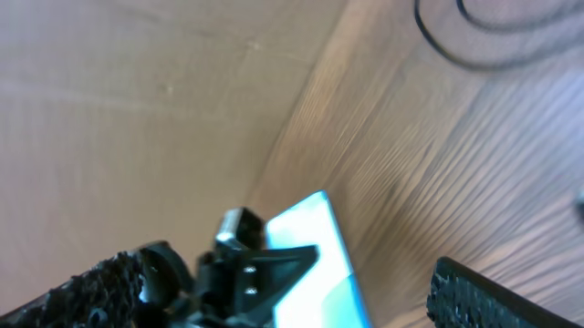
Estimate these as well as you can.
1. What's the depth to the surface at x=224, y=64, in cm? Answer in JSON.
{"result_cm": 45.6}
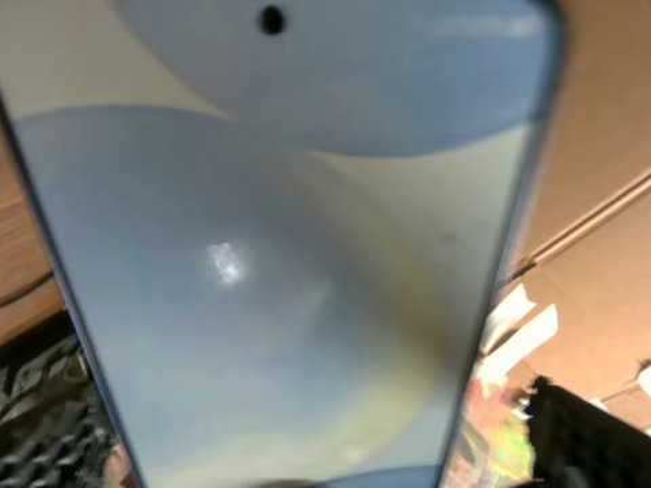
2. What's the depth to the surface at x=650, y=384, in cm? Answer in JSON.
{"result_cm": 80.3}
